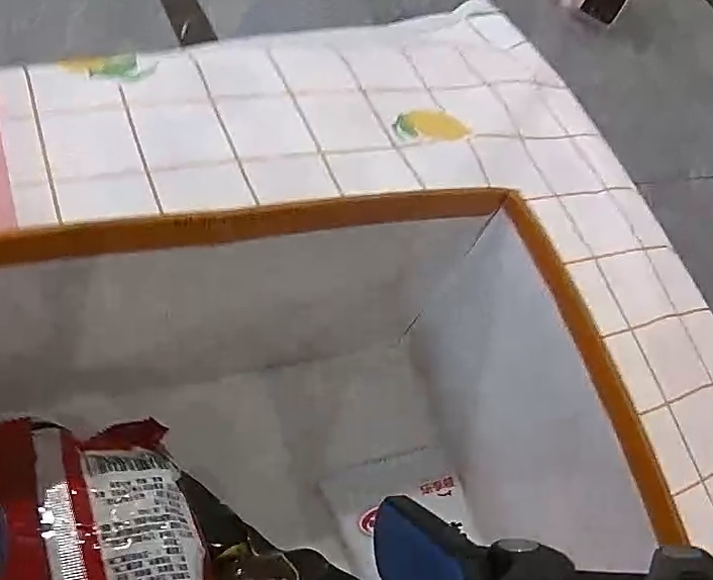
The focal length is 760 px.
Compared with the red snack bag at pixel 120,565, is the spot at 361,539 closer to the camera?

no

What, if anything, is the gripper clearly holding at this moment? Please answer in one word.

Nothing

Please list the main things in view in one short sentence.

The view shows an open fabric-like box with a checked pattern and an orange rim, a shiny red package, a pale packet with red markings, part of a blue and black gripper, and a grey floor.

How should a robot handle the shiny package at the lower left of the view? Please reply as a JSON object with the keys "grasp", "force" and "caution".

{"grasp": "pinch a loose edge or fold of the packaging", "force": "gentle", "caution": "avoid crushing the contents or tearing the wrapper"}

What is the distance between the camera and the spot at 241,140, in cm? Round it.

40 centimetres

